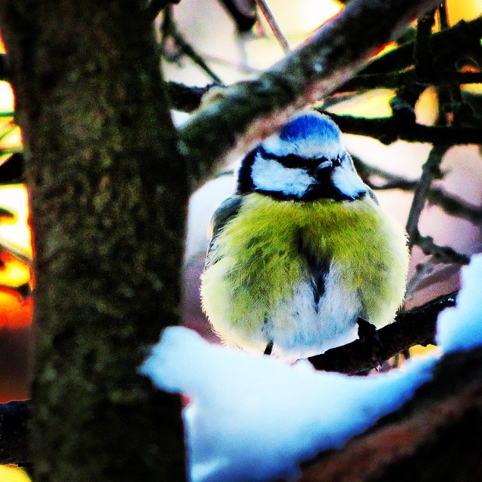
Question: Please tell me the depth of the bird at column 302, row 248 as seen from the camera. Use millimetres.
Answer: 315 mm

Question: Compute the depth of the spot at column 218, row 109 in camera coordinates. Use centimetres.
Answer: 21.8 cm

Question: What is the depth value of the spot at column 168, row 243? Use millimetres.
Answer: 197 mm

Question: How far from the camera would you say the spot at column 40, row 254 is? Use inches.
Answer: 7.8 in

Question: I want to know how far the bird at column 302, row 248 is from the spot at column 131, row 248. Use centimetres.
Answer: 12.7 cm

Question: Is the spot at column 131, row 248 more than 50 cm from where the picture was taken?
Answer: no

